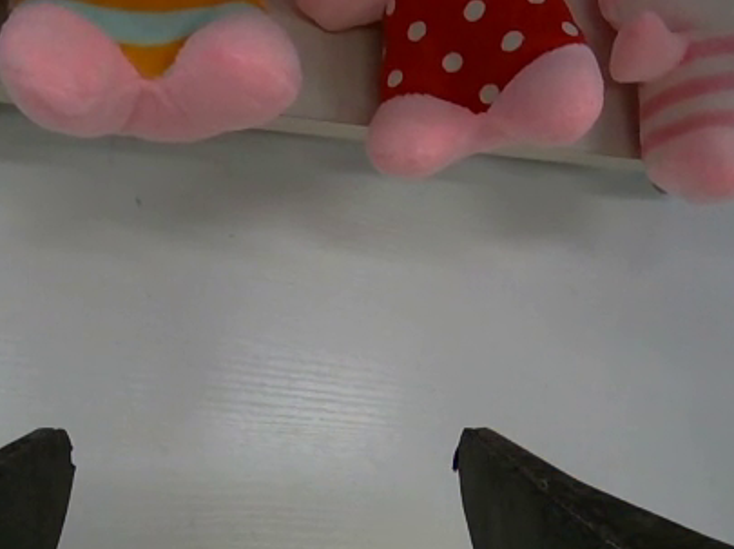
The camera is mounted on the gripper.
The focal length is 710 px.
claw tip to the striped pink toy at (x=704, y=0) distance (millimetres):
346
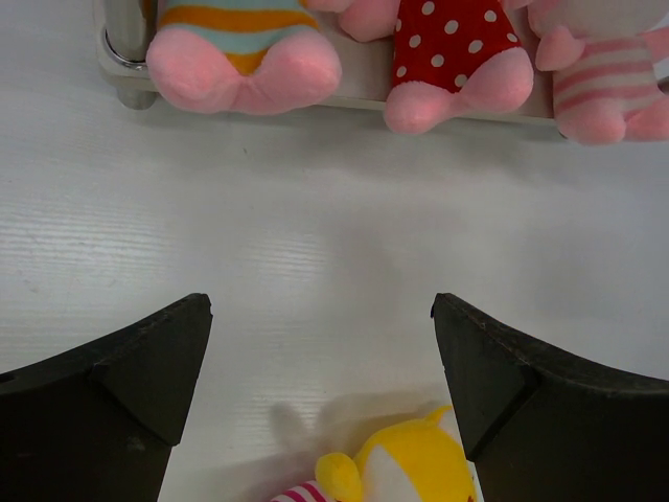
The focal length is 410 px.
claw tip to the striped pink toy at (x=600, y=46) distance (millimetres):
333
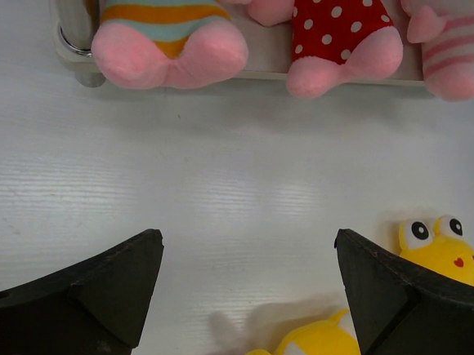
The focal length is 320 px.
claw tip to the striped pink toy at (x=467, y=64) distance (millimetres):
312
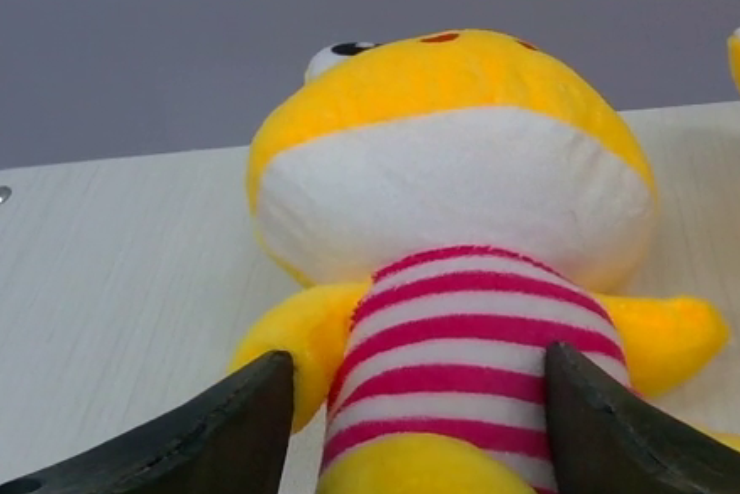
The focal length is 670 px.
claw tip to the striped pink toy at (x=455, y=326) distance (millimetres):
17
